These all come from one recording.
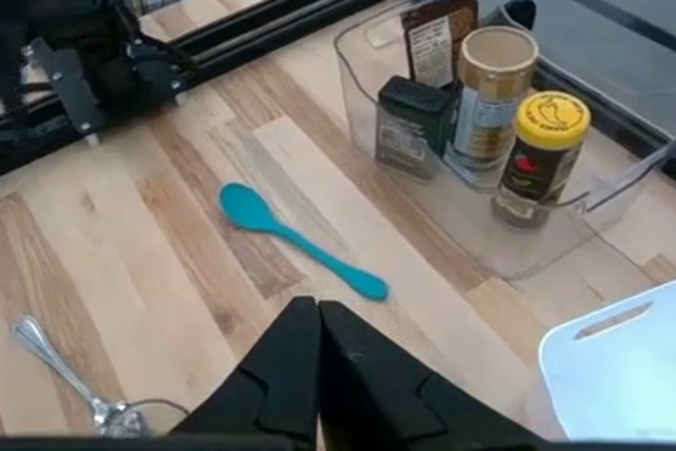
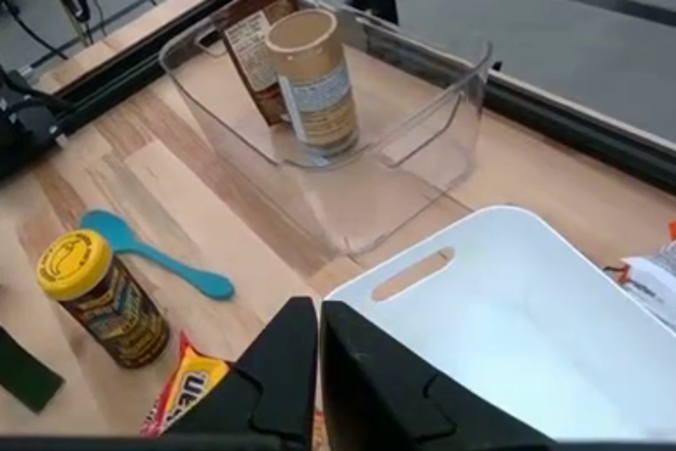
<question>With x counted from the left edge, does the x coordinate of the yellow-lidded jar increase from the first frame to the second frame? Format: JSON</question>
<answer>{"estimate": "no"}</answer>
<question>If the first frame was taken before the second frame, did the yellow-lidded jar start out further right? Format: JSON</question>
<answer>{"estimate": "yes"}</answer>
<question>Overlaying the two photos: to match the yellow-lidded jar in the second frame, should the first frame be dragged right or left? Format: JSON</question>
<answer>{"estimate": "left"}</answer>
